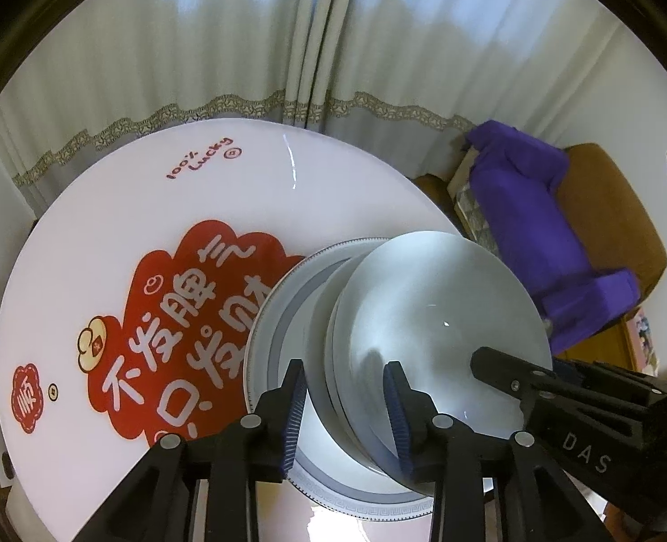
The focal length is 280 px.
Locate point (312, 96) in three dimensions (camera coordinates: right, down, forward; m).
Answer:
(-0.080, -0.659, 0.927)

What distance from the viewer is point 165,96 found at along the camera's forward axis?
0.784 m

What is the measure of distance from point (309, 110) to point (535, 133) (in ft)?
4.132

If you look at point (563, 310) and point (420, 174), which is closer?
point (563, 310)

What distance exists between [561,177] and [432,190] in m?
0.860

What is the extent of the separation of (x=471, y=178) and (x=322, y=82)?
34.28 inches

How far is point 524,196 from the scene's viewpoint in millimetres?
1189

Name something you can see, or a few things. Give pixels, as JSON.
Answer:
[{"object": "round white table", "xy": [162, 201]}]

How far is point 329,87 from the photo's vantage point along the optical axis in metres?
0.938

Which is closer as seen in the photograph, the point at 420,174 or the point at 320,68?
the point at 320,68

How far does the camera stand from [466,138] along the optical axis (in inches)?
49.30

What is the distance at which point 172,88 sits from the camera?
76.5 cm

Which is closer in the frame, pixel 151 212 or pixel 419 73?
pixel 151 212

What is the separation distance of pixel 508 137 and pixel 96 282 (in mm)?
1591

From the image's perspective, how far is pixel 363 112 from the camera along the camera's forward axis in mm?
1082

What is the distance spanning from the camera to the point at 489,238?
120.2 cm

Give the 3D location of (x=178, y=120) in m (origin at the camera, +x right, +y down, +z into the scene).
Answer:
(-0.610, -0.611, 0.899)

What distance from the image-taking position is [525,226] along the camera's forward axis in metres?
1.068
